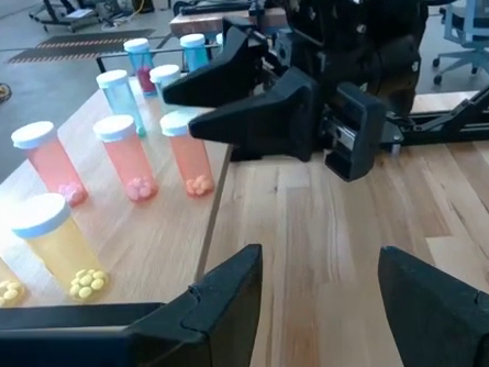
If someone looks at a mirrored copy of this photo, which side, right or left, should they search for the yellow medicine bottle at [44, 225]? Answer: Right
In top-left-origin pixel coordinates, is the y of the white cap at [32, 135] minus the y of the yellow medicine bottle at [44, 225] positive or negative? Answer: Negative
Which half, bottom or top, does the white cap at [32, 135] occupy after the frame is given a three-quarter turn anticlockwise? Answer: Top
